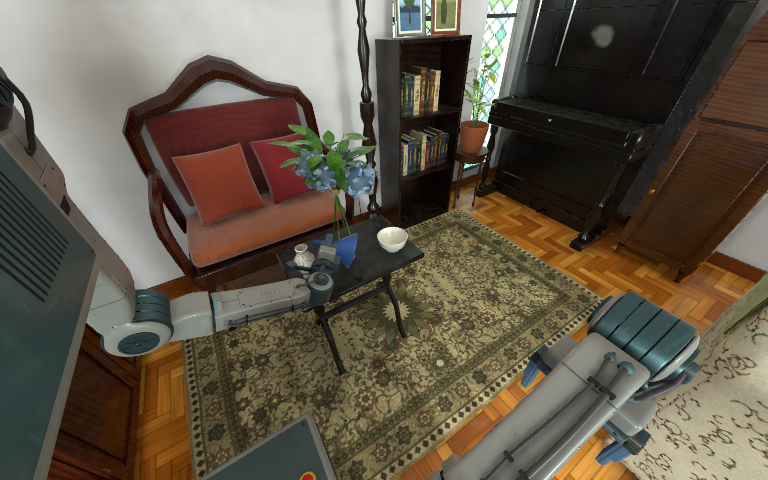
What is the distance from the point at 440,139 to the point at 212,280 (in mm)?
1589

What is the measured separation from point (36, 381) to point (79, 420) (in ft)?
3.539

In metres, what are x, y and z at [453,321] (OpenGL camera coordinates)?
(0.367, -0.430, -1.475)

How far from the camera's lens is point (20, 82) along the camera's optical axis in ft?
3.313

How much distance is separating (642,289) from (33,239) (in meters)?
2.271

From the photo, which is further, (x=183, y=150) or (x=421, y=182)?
(x=421, y=182)

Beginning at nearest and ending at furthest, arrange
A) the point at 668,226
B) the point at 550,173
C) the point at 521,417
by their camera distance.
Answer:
the point at 521,417
the point at 668,226
the point at 550,173

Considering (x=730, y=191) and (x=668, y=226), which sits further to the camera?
(x=668, y=226)

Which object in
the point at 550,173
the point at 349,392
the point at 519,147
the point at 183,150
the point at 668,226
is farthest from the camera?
the point at 519,147

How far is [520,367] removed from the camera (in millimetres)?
1273

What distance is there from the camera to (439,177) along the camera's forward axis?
2233mm

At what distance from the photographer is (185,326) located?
548 millimetres

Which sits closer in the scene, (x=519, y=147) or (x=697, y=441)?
(x=697, y=441)

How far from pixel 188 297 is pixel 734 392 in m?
1.242

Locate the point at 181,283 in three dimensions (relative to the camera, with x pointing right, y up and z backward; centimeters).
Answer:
(-122.8, -26.4, -169.4)

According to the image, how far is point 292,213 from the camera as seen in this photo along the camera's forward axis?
140.2cm

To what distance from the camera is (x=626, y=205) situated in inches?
73.94

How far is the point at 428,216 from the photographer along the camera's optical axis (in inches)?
88.07

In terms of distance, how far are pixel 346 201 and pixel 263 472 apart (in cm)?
108.1

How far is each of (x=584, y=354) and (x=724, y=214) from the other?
1.841 m

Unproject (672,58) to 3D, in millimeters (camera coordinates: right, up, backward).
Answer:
(1423, 896, -1379)

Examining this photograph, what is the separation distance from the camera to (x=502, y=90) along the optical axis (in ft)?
7.795

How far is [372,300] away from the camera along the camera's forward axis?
63.03 inches
